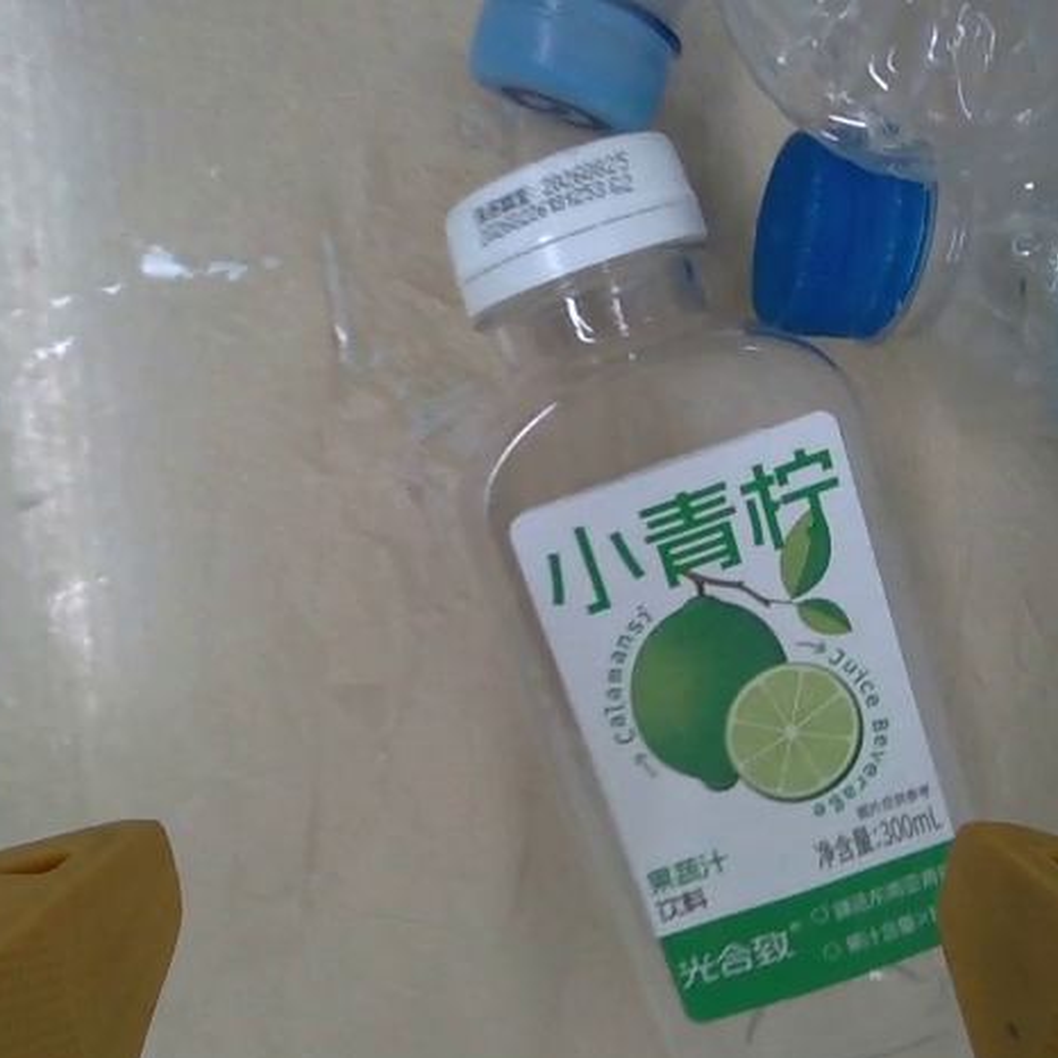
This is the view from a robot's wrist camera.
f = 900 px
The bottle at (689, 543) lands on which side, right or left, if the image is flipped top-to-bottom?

right

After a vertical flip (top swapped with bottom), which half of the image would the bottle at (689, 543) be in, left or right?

right

